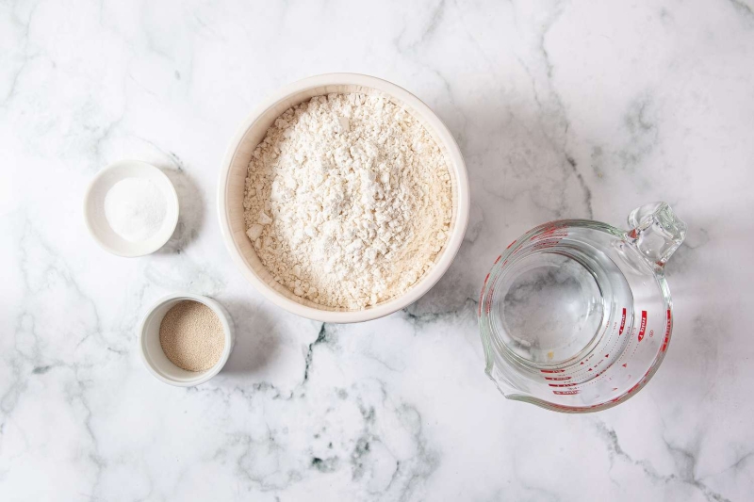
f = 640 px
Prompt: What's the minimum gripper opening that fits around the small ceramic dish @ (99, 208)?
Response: 7.0 centimeters

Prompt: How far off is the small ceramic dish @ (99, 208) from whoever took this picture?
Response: 48.6 centimeters

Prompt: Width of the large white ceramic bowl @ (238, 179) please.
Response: 16.2 centimeters

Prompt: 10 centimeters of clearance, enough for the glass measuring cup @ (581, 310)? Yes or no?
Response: no

